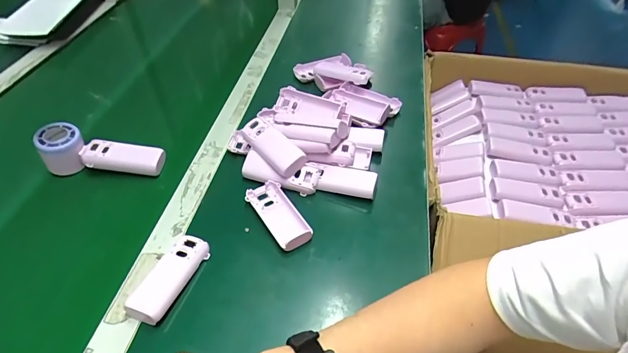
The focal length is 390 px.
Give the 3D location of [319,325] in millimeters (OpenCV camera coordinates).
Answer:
(6, 156, 406)

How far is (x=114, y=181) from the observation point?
21.41 inches

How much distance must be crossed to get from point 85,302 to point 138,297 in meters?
0.22

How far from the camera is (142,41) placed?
1099mm

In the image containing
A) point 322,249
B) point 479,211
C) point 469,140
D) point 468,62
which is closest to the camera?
point 322,249

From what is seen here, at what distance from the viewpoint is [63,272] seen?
545mm

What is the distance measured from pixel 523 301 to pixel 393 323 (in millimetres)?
109

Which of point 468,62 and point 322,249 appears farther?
point 468,62

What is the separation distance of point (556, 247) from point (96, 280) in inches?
22.68

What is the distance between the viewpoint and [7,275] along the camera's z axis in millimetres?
518

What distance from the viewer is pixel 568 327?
29.8 cm

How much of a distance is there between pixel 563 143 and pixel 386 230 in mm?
405

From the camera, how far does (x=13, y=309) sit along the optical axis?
0.52 metres

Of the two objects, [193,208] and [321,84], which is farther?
[321,84]

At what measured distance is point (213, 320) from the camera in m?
0.41

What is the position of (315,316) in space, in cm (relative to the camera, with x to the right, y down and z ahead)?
(0.1, 15.0, 41.3)

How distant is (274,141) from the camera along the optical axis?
534 mm

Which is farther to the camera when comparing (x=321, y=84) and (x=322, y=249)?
(x=321, y=84)

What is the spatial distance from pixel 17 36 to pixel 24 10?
0.301ft

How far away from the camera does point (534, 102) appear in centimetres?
75.7

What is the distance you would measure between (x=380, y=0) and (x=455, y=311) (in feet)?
2.67

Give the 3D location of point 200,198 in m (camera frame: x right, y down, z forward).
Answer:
(-0.153, 0.029, 0.523)

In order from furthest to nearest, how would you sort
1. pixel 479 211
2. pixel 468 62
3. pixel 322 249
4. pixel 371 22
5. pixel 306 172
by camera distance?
pixel 371 22
pixel 468 62
pixel 479 211
pixel 306 172
pixel 322 249
